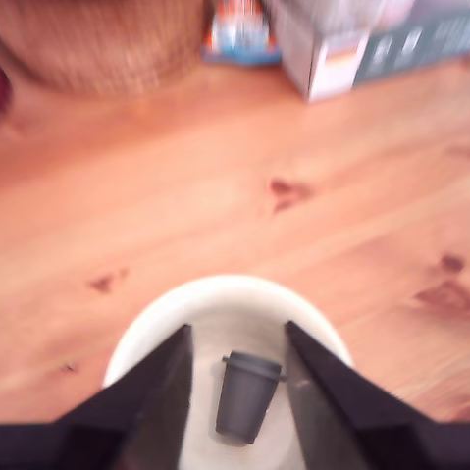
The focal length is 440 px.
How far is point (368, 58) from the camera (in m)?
0.32
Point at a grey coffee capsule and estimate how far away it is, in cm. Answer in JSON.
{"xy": [247, 396], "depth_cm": 21.3}
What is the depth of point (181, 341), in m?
0.12
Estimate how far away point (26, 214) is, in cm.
29.1
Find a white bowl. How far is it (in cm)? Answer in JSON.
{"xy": [147, 328], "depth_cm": 20.4}
